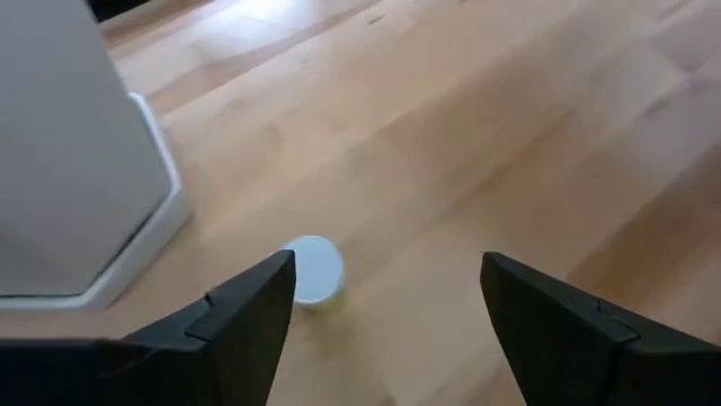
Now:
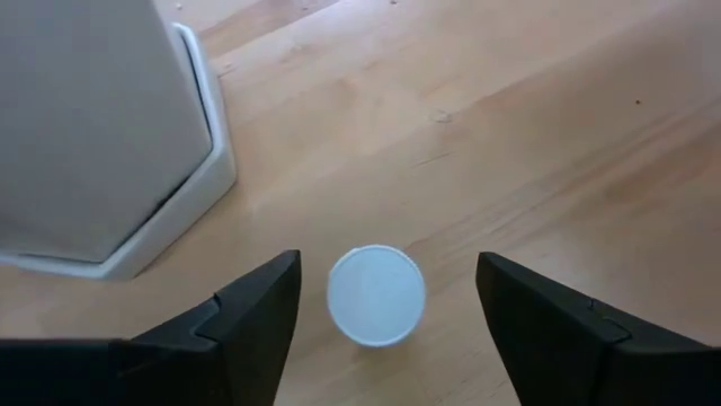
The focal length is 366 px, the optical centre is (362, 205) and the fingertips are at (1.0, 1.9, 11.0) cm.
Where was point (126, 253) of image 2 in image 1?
[106, 281]
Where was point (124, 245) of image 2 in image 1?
[101, 276]
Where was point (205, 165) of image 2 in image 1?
[166, 202]
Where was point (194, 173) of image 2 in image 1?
[157, 210]
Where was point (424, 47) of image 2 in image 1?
[331, 94]
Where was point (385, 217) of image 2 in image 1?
[316, 225]
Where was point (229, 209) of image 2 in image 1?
[188, 237]
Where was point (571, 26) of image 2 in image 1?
[441, 69]
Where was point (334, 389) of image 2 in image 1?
[293, 367]
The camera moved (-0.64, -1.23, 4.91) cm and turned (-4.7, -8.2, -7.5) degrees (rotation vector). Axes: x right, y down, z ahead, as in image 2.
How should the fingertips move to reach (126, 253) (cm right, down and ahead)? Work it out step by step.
In image 1: (106, 281)
Lens distortion: small
Corrected for the turn = (106, 281) rotated by (4.7, 8.2, 7.5) degrees = (174, 218)
Shift in x = 174 - 126 = 48 px
Pixels from centre = 174 - 362 = -188 px
Depth = (focal length * move right - pixels from centre * move ahead) / shift = (366 * (-0.64) - (-188) * 4.91) / 48 = (-234.24 - (-923.08)) / 48 = 688.84 / 48 = 14.4 cm
Right of the camera = (x - centre x) * depth / focal length = (126 - 362) * 14.4 / 366 = -9.3 cm
Down from the camera = (y - centre y) * depth / focal length = (253 - 205) * 14.4 / 366 = 1.9 cm
From the fingertips = (right, down, depth) - fingertips = (-9.3, 1.9, 14.4) - (1.0, 1.9, 11.0) = (-10.3, 0.0, 3.4) cm
Between the fingers? no
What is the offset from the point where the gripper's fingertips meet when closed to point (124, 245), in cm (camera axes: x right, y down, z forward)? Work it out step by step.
In image 1: (101, 276)
Lens distortion: small
Corrected for the turn = (101, 276) rotated by (4.7, 8.2, 7.5) degrees = (170, 213)
Shift in x = 170 - 124 = 46 px
Pixels from centre = 170 - 362 = -192 px
Depth = (focal length * move right - pixels from centre * move ahead) / shift = (366 * (-0.64) - (-192) * 4.91) / 46 = (-234.24 - (-942.72)) / 46 = 708.48 / 46 = 15.4 cm
Right of the camera: about -10.2 cm
Down from the camera: about 1.7 cm
From the fingertips = (right, down, depth) - fingertips = (-10.2, 1.7, 15.4) - (1.0, 1.9, 11.0) = (-11.2, -0.2, 4.4) cm
Between the fingers? no
